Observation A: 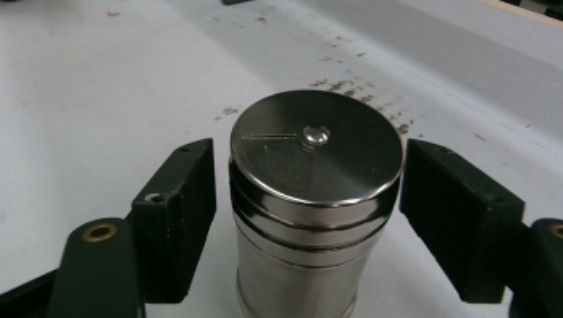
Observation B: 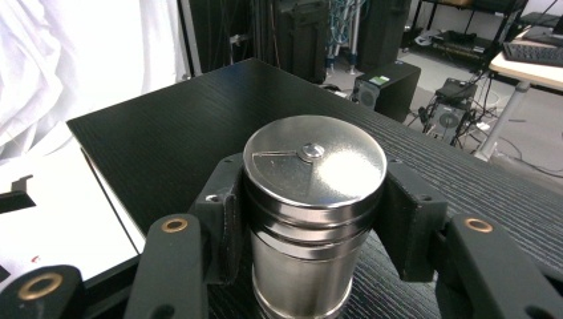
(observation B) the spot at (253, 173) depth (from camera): 7.3 cm
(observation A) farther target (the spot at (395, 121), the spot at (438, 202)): the spot at (395, 121)
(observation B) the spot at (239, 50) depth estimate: 200.5 cm
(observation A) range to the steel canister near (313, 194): 5.9 cm
